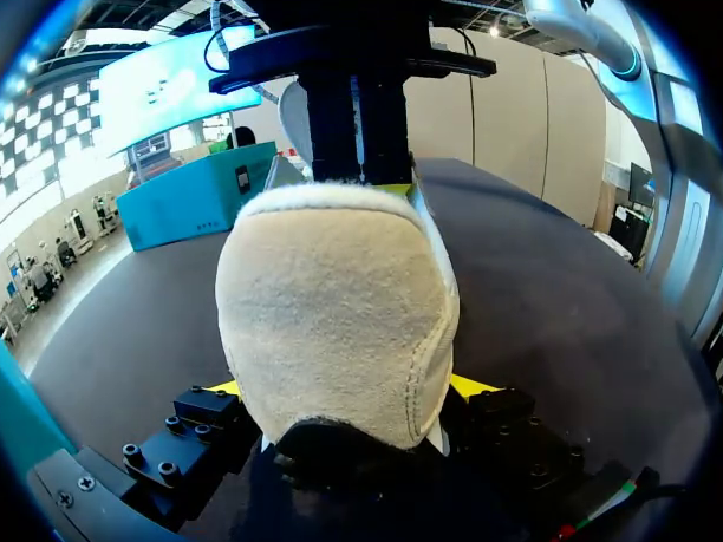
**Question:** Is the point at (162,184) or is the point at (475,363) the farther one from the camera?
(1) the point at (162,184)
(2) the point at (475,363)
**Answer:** 1

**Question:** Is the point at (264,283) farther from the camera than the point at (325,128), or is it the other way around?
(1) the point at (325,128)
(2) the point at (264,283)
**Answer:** 1

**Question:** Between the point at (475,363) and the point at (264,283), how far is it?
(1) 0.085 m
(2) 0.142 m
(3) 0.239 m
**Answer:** 2

